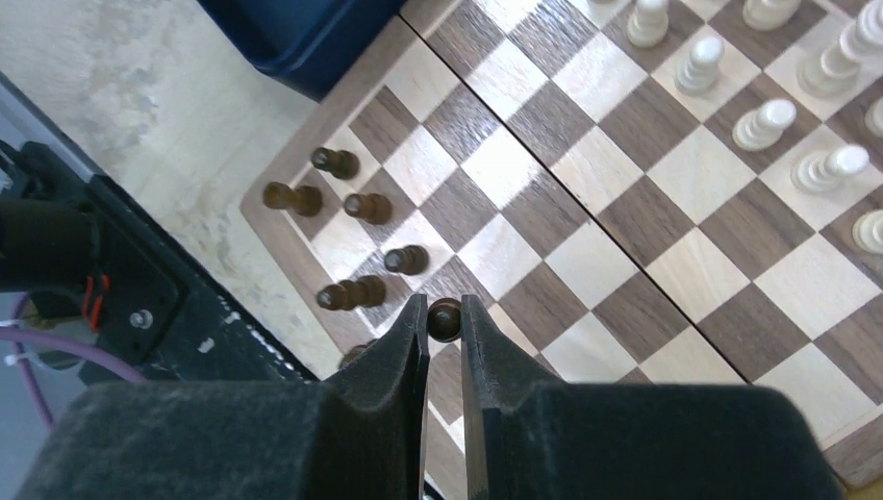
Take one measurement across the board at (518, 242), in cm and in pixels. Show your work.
True size ≈ 27.5 cm
Edges: (265, 242), (851, 242)
Size in pixels = 851 − 265 = 586 px
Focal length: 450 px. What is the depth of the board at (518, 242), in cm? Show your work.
Distance = focal length × true size ÷ size in pixels = 450 × 27.5 ÷ 586 = 21.1 cm
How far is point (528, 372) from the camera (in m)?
0.084
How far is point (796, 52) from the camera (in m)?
0.177
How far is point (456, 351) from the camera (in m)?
0.223
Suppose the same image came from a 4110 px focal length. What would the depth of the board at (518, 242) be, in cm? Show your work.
Distance = focal length × true size ÷ size in pixels = 4110 × 27.5 ÷ 586 = 192.9 cm
